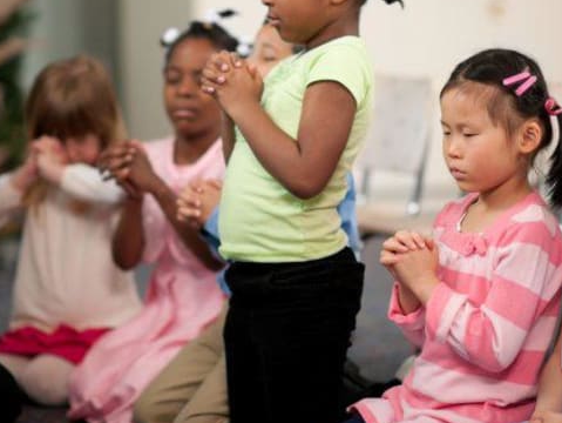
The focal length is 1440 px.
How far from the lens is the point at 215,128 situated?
9.53ft

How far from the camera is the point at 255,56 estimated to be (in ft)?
9.25

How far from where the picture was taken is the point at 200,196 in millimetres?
2598

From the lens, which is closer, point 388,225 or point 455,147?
point 455,147

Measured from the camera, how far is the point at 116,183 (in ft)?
9.52

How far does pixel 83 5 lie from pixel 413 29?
126cm

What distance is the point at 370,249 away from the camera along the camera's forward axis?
316 centimetres

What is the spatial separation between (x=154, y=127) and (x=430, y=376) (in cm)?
285

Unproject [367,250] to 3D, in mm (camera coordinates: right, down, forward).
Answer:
(189, 85, 3141)

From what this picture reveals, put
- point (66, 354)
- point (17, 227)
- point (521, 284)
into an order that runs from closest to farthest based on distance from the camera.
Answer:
point (521, 284)
point (66, 354)
point (17, 227)

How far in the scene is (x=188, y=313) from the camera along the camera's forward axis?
2908mm

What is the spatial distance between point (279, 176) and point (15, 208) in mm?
1039

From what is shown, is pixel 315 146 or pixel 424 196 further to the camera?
pixel 424 196

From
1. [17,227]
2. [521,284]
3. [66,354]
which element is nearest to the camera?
[521,284]

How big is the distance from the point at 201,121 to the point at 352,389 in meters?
0.64

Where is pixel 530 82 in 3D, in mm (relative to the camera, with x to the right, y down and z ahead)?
(360, -185, 2080)

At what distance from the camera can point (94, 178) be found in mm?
2949

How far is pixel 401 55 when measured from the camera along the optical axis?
5038 mm

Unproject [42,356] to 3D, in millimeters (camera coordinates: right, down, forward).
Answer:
(-495, 302, 2979)

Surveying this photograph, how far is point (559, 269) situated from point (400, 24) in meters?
3.01

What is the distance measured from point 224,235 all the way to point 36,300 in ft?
2.64

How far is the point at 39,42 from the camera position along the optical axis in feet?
15.5
